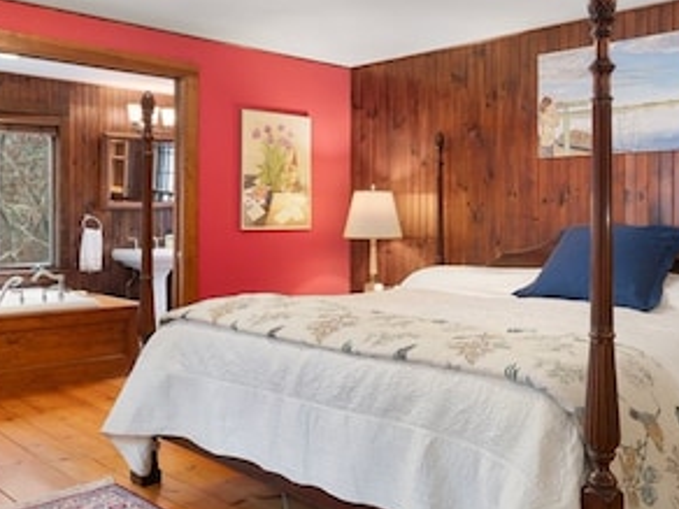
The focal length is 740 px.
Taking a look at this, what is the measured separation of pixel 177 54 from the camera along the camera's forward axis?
4692 millimetres

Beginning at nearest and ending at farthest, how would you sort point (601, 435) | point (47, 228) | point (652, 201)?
point (601, 435) < point (652, 201) < point (47, 228)

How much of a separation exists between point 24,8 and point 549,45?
2.95 metres

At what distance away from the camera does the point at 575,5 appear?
398 cm

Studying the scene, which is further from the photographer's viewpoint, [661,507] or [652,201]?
[652,201]

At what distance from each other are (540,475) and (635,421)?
0.99ft

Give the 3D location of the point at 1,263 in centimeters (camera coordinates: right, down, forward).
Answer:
(-294, 9, 646)

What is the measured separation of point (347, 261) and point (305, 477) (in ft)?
11.0

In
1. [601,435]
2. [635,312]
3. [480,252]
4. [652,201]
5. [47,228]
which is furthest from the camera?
[47,228]

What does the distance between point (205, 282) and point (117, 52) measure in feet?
4.95

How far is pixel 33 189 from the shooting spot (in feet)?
21.6

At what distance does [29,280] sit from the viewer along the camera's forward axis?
6189mm

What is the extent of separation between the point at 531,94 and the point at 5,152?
14.7 feet

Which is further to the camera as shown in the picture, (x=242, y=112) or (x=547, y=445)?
(x=242, y=112)

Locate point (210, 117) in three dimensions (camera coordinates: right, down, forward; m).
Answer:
(-0.84, -0.89, 4.86)

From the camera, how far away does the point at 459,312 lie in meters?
3.23

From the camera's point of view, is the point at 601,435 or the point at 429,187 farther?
the point at 429,187

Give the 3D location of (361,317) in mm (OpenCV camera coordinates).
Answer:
(81, 230, 2699)

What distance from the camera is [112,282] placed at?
680 cm

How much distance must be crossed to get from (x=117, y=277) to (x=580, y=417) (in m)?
5.69

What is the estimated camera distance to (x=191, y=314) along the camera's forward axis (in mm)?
3062

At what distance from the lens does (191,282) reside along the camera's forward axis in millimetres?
4764

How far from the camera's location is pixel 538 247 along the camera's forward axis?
14.4ft
